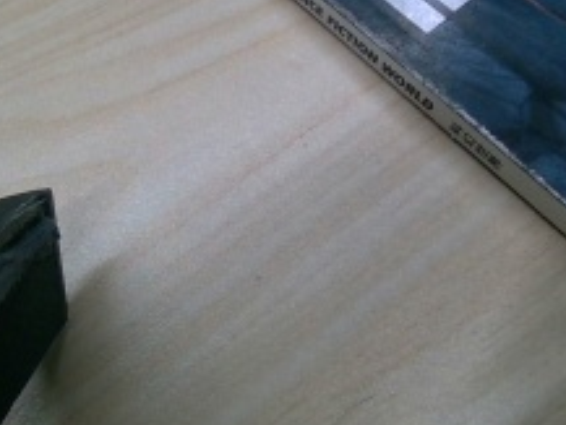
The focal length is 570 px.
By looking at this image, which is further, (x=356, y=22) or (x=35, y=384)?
(x=356, y=22)

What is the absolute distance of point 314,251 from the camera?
10.0cm

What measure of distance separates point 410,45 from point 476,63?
0.042ft

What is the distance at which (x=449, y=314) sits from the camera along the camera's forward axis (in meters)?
0.095

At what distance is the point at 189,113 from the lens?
0.112m

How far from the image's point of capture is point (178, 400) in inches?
3.54

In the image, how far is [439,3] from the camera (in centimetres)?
11.2

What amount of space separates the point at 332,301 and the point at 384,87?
4.6 centimetres

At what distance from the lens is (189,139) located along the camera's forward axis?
11.0cm

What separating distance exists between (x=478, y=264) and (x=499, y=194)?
1.5cm

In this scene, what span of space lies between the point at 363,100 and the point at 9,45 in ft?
0.254

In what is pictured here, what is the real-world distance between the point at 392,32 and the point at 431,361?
0.204ft

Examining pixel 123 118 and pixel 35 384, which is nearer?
pixel 35 384

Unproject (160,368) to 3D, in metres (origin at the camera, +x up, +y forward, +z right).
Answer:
(-0.025, 0.092, -0.020)

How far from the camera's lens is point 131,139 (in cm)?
11.0

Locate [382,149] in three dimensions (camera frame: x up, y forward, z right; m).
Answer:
(0.012, 0.108, 0.019)

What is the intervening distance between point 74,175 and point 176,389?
1.77 inches

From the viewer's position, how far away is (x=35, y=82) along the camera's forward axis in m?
0.116

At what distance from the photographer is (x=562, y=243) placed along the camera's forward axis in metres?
0.099

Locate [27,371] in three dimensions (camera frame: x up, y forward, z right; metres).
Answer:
(-0.021, 0.075, -0.034)
